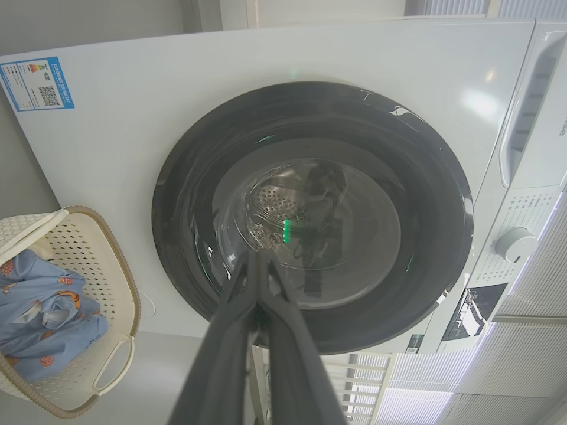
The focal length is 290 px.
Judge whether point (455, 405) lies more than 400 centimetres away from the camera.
nope

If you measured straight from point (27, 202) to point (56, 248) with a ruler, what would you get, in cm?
roughly 8.7 centimetres

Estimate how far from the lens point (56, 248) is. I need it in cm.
roughly 46.4 centimetres

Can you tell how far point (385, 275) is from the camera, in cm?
roughly 48.2 centimetres

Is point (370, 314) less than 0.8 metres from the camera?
yep

